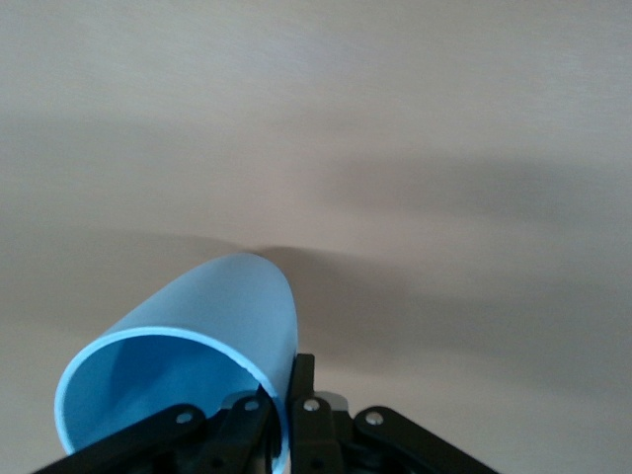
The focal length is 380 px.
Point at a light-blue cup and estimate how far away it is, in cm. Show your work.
Location: (213, 336)
Edge pixels: (87, 346), (291, 366)
Apparent size = √((291 − 87)² + (366 − 346)²) = 205 px
Actual size ≈ 6.5 cm
Distance from the camera = focal length × actual size ÷ apparent size = 380 × 6.5 ÷ 205 = 12.0 cm
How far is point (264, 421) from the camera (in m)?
0.111
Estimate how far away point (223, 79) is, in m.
0.206
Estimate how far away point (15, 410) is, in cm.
30.0
